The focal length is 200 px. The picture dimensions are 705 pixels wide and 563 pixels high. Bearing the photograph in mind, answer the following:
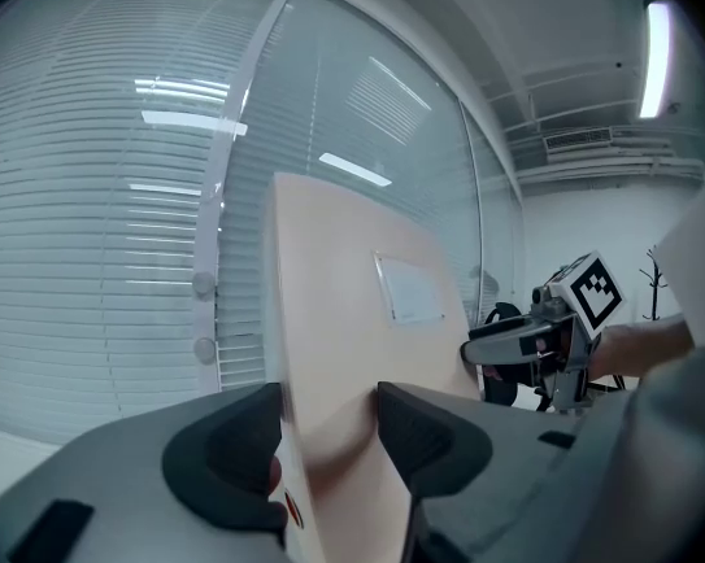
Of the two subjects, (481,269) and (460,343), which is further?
(481,269)

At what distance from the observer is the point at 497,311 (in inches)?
35.60

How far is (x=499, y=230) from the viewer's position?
1.243 m

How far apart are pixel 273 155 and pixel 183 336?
35.9 cm

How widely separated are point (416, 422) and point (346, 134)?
0.548 metres

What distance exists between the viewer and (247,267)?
296 millimetres

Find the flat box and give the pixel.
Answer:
(346, 308)

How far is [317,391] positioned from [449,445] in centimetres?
6.2

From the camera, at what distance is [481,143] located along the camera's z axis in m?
1.165

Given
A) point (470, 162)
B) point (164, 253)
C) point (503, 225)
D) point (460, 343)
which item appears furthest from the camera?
point (503, 225)

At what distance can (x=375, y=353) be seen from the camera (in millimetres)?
108

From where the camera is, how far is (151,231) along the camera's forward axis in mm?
198

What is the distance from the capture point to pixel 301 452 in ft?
0.228

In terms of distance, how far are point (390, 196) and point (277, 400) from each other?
539 mm

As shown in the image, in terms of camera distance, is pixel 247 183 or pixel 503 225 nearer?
pixel 247 183

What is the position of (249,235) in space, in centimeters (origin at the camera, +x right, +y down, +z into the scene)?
(-17.2, -8.0, 29.9)

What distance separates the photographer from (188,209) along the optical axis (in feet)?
0.765

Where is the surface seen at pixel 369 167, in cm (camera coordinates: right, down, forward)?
(4.8, -29.1, 46.7)
